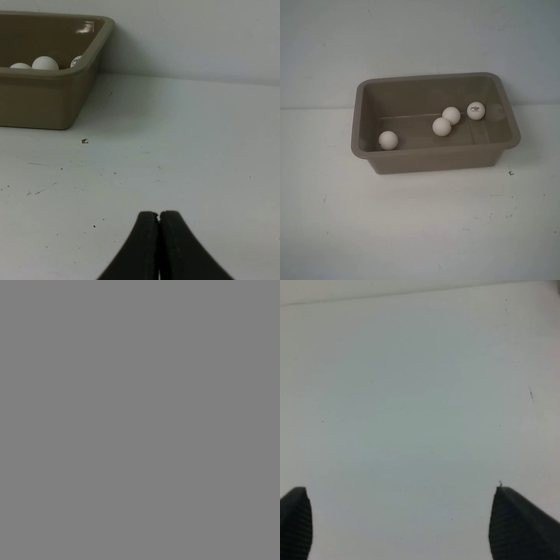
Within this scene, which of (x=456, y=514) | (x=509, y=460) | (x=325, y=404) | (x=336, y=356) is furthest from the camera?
(x=336, y=356)

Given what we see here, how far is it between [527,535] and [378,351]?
363 millimetres

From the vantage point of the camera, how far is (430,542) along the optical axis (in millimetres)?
239

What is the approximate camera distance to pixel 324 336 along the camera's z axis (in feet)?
1.517

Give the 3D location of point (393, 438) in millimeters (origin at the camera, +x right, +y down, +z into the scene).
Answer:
(-24, 17, 315)

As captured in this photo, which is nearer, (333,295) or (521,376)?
(521,376)

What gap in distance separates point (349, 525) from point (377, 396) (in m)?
0.150

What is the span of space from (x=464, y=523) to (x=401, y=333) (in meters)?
0.284

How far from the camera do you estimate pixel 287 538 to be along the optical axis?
0.303 ft

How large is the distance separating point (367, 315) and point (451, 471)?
308mm

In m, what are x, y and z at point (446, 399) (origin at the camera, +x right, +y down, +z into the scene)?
(0.026, -0.020, 0.350)

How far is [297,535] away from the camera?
99 mm

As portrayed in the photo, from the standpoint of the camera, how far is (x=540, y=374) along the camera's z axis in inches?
14.57

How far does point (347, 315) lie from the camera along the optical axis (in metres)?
0.507

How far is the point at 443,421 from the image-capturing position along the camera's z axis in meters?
0.327

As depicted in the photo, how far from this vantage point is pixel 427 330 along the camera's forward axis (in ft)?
1.501

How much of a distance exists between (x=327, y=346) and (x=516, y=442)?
0.270 metres

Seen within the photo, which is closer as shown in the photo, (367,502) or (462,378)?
(367,502)

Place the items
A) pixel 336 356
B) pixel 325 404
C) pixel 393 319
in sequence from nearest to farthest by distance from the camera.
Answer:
pixel 325 404 → pixel 336 356 → pixel 393 319

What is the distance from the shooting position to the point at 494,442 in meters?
0.304

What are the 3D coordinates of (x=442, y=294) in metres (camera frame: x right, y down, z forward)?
(0.033, -0.189, 0.536)

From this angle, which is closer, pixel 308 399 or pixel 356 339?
pixel 308 399

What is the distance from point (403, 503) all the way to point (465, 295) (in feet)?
1.205
